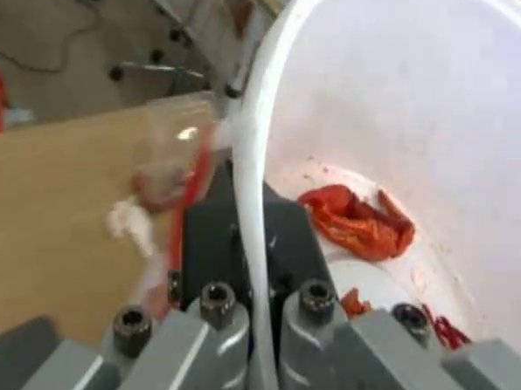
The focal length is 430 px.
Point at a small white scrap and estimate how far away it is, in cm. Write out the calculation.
Location: (128, 217)
Endpoints: (111, 210), (152, 235)
Size in the image = sqrt((152 - 111)**2 + (235 - 210)**2) = 48 px
Real size ~ 7.1 cm
Depth = focal length * real size / size in the image = 430 * 7.1 / 48 = 63.6 cm
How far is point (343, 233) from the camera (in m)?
0.207
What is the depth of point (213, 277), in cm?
10.9
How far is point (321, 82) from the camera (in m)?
0.199
